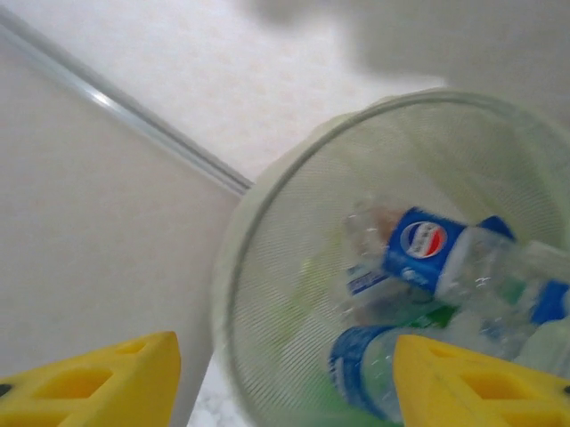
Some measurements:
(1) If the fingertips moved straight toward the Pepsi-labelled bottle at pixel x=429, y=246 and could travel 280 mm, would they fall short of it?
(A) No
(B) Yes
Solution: A
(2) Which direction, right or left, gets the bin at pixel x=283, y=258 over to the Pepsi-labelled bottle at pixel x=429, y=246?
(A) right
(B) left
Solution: A
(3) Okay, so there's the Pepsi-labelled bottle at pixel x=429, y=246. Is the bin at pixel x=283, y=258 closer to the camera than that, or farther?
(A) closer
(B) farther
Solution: B
